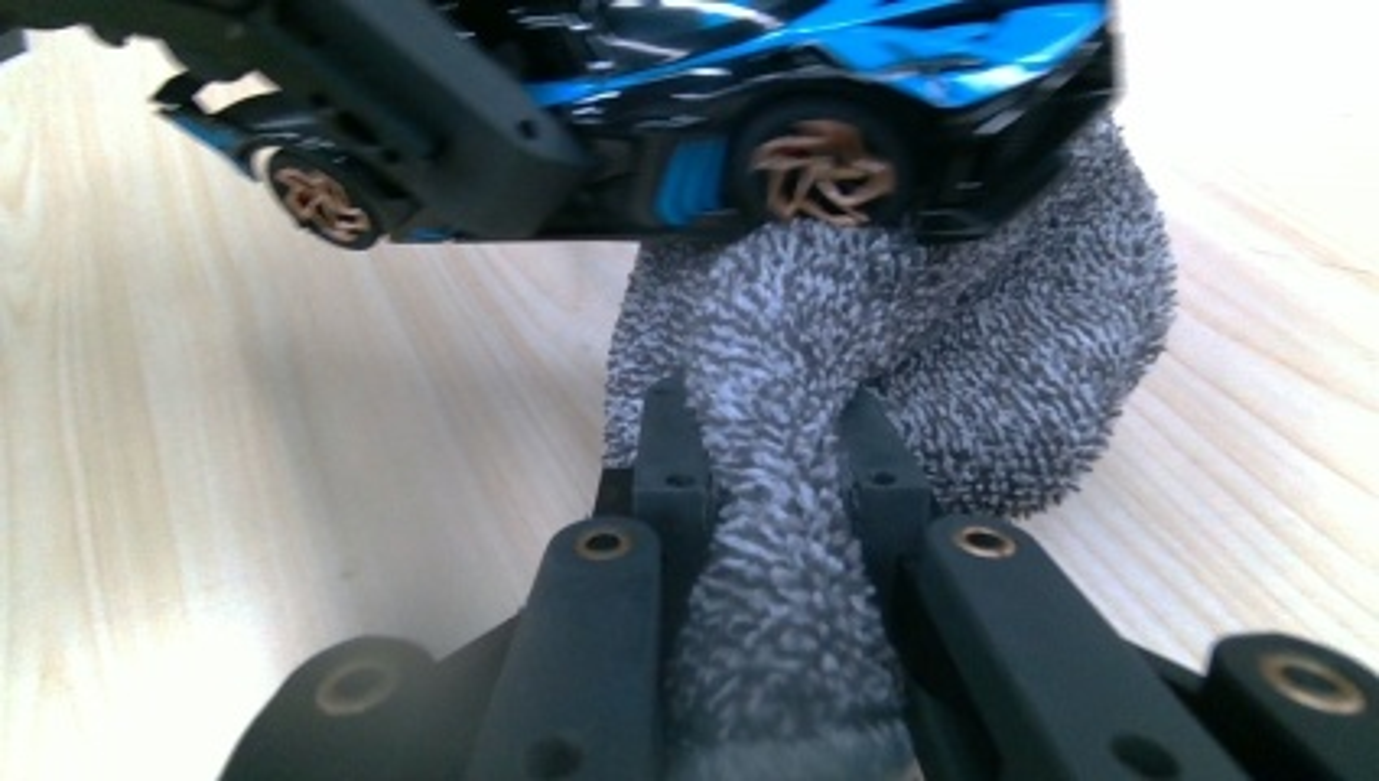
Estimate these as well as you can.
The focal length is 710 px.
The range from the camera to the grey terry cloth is 10.4 cm.
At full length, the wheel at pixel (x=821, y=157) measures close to 2.3 cm.
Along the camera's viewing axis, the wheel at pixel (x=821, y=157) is 9.3 cm out.
